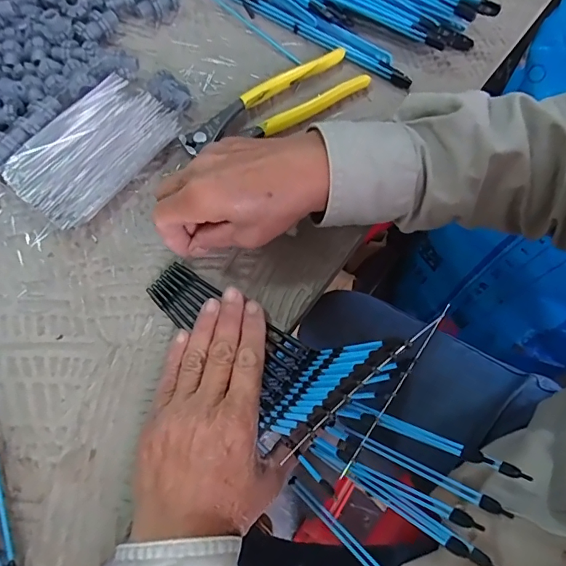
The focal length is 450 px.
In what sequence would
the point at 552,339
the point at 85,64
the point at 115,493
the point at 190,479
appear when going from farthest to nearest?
the point at 552,339, the point at 85,64, the point at 115,493, the point at 190,479

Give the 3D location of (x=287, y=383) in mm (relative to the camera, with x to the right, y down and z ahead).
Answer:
(3, 66, 300)

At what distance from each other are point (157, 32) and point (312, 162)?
0.832 ft

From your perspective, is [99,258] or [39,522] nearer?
[39,522]

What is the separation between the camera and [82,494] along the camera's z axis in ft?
0.909

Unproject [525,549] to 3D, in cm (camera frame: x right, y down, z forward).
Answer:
(13.5, 14.8, 25.3)

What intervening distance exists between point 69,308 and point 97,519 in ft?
0.457

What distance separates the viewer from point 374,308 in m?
0.563

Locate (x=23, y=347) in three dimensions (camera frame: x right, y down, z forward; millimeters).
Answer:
(-178, 44, 311)

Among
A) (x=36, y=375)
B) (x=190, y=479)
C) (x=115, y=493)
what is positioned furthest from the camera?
(x=36, y=375)

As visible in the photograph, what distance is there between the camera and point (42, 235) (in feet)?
1.123

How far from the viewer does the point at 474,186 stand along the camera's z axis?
0.913 ft

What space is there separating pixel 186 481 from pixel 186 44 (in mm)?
366

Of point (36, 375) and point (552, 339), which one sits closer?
point (36, 375)

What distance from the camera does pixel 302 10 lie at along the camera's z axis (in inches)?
16.10

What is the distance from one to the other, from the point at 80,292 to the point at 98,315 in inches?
0.95

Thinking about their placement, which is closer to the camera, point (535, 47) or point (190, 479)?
point (190, 479)

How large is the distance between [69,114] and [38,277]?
0.139 m

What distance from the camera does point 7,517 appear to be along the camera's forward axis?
0.268 meters

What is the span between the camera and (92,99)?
14.84 inches

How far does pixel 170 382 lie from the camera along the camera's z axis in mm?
290

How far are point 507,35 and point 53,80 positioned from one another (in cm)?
39.6

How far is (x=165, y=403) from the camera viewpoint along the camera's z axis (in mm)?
282
